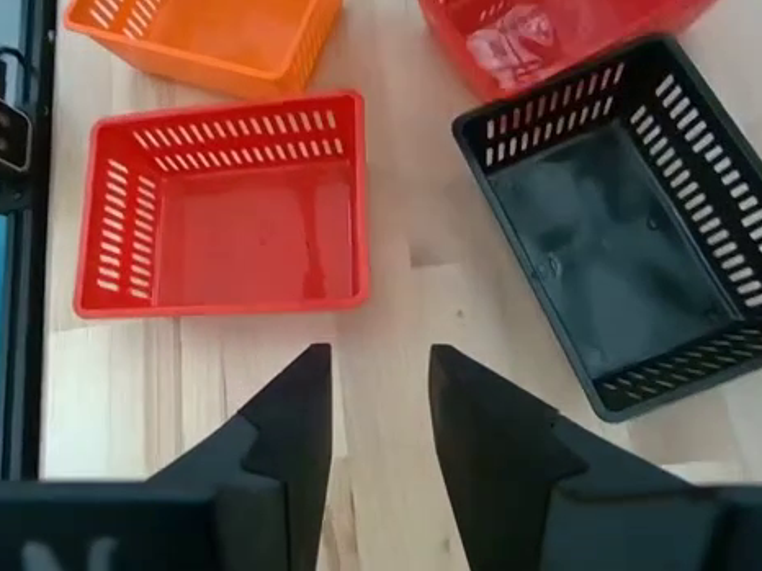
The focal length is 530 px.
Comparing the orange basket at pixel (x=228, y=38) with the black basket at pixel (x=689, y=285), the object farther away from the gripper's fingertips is the orange basket.
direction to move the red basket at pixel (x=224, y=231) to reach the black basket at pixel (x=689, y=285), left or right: right
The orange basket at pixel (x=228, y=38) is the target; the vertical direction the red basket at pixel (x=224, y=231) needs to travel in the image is up.
